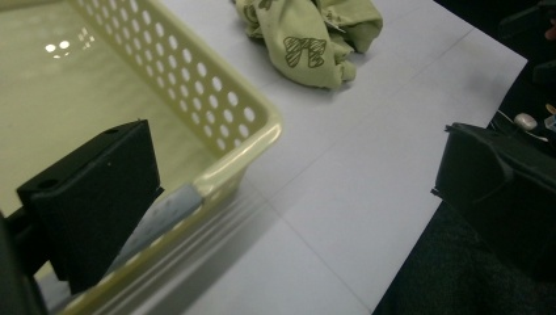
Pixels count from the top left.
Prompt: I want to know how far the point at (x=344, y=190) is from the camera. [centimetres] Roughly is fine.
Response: 25 centimetres

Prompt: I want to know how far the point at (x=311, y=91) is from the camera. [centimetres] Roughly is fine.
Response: 31 centimetres

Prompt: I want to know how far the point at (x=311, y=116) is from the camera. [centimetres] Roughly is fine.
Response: 29 centimetres

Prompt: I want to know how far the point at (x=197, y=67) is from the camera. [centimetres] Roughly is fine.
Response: 19 centimetres

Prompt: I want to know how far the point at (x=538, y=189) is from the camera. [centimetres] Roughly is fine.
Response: 6 centimetres

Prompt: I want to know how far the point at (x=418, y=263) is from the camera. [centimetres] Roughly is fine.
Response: 23 centimetres

